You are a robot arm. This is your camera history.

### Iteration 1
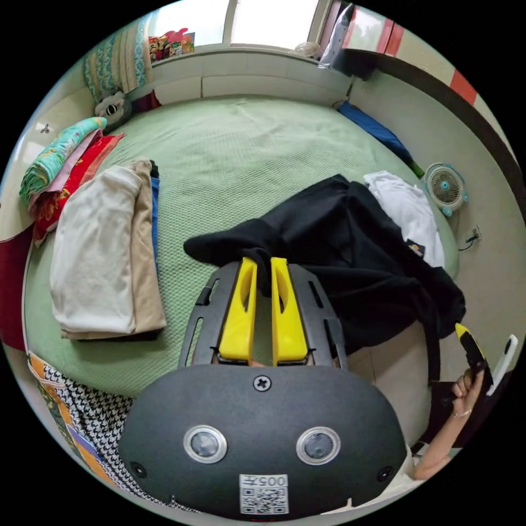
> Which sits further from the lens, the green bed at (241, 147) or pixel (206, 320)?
green bed at (241, 147)
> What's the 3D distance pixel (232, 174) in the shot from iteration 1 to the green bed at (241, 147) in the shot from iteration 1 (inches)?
5.7
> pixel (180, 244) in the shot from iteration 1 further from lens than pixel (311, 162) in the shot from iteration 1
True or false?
false

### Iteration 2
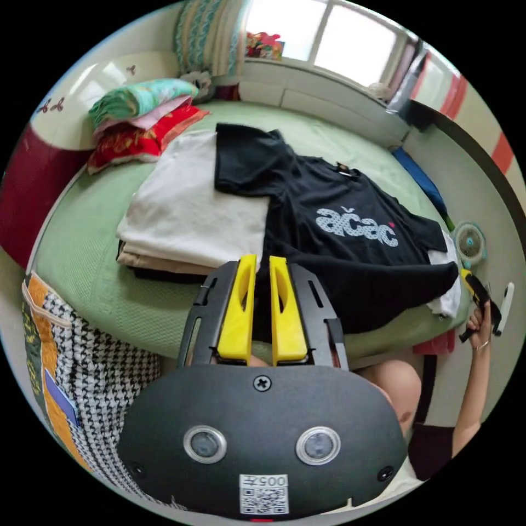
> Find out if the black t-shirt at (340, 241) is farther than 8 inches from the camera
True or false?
true
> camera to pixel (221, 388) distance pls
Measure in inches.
1.7

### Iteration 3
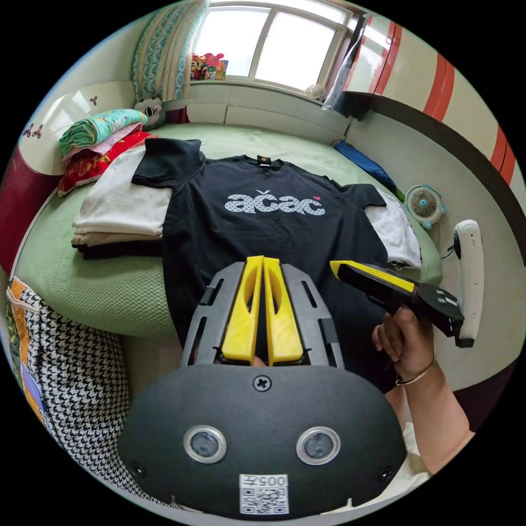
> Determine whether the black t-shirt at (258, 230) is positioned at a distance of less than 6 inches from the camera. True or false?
false
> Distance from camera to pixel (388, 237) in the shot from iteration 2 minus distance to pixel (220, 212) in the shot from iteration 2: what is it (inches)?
5.5
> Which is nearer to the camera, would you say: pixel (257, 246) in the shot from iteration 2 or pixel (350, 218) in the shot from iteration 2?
pixel (257, 246) in the shot from iteration 2
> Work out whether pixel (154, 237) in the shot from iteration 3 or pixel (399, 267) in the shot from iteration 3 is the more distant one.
pixel (399, 267) in the shot from iteration 3
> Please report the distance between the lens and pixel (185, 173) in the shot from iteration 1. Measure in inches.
12.8
